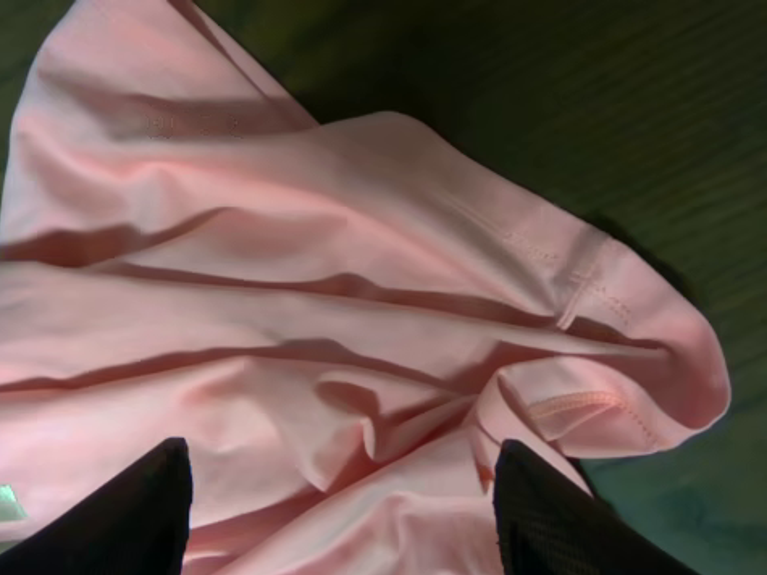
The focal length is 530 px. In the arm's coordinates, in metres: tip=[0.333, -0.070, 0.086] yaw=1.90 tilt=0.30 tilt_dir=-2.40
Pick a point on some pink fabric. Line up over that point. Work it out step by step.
Pink fabric: at (309, 301)
Going straight down, the gripper lands at: (375, 347)
Gap right in the picture ~ -0.023 m
Gap up in the picture ~ 0.016 m
Picture right, in the arm's axes = (cos(yaw), sin(yaw)) = (cos(1.90), sin(1.90)) = (-0.323, 0.946)
Picture up, in the arm's axes = (-sin(yaw), cos(yaw)) = (-0.946, -0.323)
Move = gap right * picture right + gap up * picture up = -0.023 * (-0.323, 0.946) + 0.016 * (-0.946, -0.323) = (-0.008, -0.027) m
New position = tip + move = (0.333, -0.070) + (-0.008, -0.027) = (0.325, -0.097) m
Length of the move = sqrt((-0.008)**2 + (-0.027)**2) = 0.028 m
Lined up to begin with (within 0.02 m)? 0.028 >= 0.02, so no
